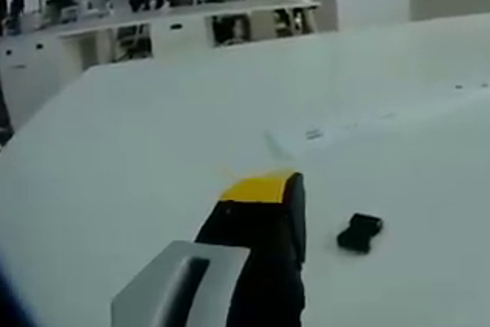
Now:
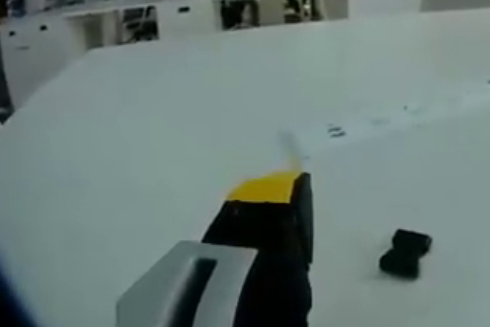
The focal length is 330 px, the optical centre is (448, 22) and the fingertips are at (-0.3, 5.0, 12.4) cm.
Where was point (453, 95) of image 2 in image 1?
[436, 98]
